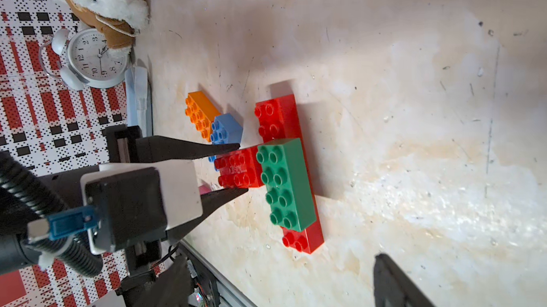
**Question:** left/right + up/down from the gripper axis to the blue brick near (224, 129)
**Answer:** Left: 59 mm / down: 49 mm.

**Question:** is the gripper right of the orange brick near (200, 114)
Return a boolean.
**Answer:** True

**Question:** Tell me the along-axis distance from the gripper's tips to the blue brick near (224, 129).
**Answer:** Approx. 204 mm.

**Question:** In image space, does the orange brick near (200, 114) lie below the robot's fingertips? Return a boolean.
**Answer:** False.

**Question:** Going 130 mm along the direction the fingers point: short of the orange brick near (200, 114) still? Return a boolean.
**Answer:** True

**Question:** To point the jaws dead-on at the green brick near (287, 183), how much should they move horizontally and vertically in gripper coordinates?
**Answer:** Right: 9 mm / down: 42 mm.

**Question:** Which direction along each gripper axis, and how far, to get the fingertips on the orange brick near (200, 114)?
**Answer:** Left: 96 mm / down: 50 mm / forward: 243 mm.

